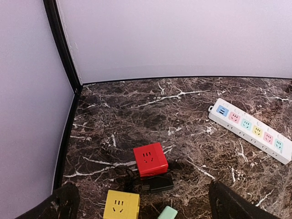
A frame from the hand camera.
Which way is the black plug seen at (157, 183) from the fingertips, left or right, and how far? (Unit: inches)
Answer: 1.1in right.
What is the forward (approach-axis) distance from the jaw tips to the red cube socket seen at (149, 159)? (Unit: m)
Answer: ~0.175m.
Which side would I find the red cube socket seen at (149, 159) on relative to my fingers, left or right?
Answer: Right.
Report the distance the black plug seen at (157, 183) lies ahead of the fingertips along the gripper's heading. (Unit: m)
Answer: ~0.154m.
